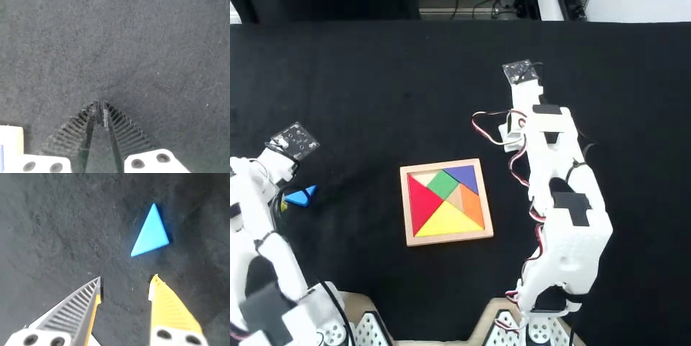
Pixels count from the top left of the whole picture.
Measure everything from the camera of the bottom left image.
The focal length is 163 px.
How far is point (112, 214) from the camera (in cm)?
16.0
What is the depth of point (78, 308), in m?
0.09
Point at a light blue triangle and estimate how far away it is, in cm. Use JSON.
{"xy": [151, 232], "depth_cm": 14.7}
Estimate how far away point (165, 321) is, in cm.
8.5
